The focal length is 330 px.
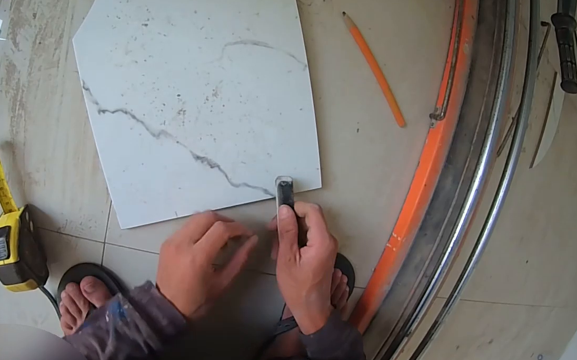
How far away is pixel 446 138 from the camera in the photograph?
1.432ft

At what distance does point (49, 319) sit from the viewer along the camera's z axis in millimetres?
332

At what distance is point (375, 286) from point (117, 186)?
1.314ft

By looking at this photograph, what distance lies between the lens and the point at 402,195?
473 mm

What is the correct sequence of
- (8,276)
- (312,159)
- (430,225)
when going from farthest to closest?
(430,225)
(312,159)
(8,276)

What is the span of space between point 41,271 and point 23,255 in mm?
39

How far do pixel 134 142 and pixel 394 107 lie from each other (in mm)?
331

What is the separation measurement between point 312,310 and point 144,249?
0.700ft

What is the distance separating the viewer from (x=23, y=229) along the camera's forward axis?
0.27m

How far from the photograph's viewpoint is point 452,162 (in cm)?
45.1

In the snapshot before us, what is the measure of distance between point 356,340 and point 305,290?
0.10 metres

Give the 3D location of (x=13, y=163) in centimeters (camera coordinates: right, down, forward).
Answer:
(-31.1, -3.1, 27.5)

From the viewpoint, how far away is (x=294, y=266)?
1.127 ft

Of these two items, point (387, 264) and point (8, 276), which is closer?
point (8, 276)

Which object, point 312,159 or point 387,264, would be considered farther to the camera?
point 387,264

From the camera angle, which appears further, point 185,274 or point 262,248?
point 262,248

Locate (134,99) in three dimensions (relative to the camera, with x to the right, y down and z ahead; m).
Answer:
(-0.156, -0.089, 0.304)

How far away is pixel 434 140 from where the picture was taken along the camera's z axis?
445mm

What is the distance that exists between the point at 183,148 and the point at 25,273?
0.748 feet

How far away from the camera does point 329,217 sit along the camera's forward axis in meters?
0.44

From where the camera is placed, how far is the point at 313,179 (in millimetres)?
394

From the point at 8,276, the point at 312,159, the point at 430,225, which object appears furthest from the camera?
the point at 430,225

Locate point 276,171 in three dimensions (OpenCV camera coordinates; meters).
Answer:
(-0.013, -0.010, 0.377)
